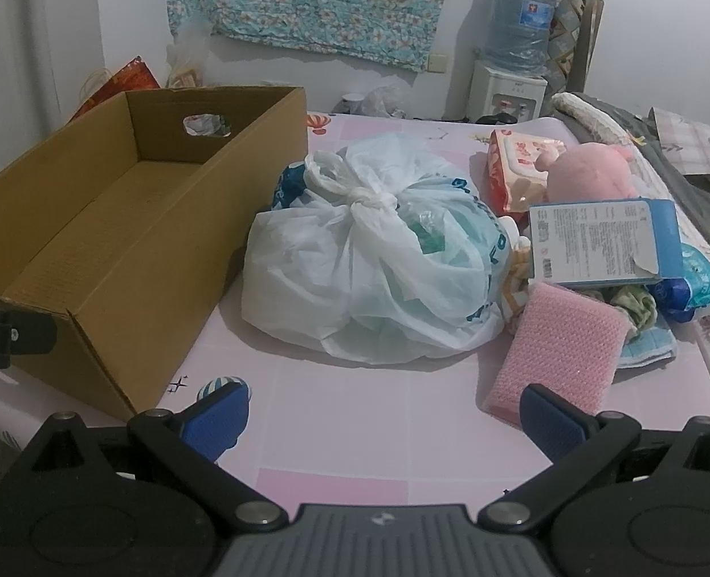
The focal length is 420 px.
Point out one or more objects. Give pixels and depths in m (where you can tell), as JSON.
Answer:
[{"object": "pink table", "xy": [377, 425], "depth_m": 0.280}, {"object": "empty cardboard box", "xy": [109, 260]}, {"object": "white plastic bag", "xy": [371, 260], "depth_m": 0.277}, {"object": "pink sponge", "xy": [554, 351], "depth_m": 0.268}, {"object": "blue packet", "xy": [605, 243], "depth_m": 0.296}, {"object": "pink plush toy", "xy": [594, 174], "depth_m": 0.349}]

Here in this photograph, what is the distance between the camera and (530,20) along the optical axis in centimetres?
132.1

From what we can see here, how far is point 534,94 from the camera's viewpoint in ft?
4.94

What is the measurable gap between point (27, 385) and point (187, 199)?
0.736 feet

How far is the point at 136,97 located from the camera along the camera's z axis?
0.52m

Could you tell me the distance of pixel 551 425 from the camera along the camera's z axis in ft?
0.34

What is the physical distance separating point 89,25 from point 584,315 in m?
1.80

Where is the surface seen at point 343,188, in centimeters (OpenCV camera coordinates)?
(-0.9, -7.4, 31.0)

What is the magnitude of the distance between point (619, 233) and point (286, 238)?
257 mm

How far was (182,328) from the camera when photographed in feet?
1.02

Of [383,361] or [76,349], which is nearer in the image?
[76,349]

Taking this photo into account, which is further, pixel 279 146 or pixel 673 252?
pixel 279 146

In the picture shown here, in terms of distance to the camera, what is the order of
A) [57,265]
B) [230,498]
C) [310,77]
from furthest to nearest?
[310,77] → [57,265] → [230,498]

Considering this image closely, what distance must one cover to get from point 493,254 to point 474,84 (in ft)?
5.28

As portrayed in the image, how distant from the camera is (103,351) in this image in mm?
223

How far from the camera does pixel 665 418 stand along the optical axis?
261 mm

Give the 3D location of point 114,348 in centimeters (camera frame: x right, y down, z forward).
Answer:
(-15.0, 3.6, 23.3)

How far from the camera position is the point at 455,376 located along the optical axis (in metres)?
0.31
